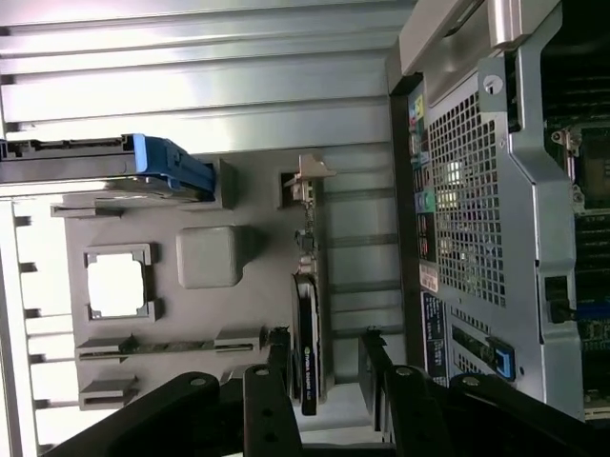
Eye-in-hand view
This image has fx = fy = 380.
Query: Find the depth of point (450,275). Tell me briefly.
Result: About 24.8 cm.
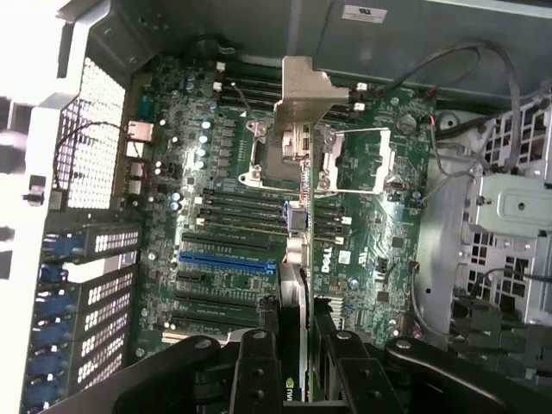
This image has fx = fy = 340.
Query: Find the depth of point (181,201). Tell me briefly.
Result: About 35.2 cm.
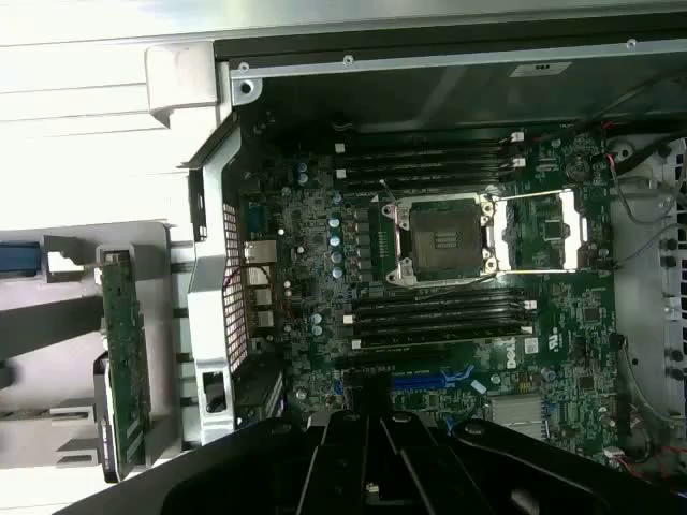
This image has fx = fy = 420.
Query: Find the depth of point (263,369). Tell me briefly.
Result: About 31.1 cm.
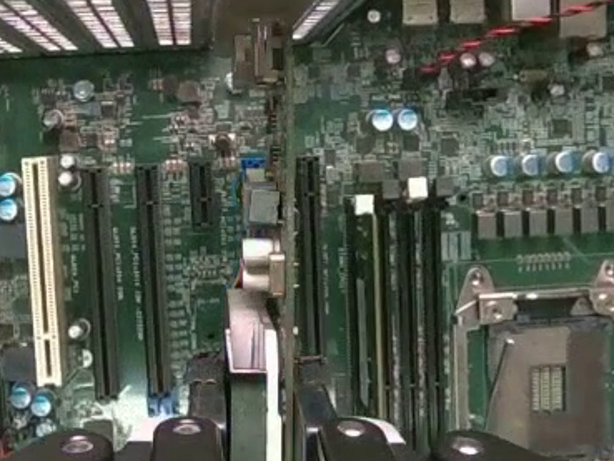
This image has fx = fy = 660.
Query: Find the depth of point (393,237). Tell me briefly.
Result: About 26.5 cm.
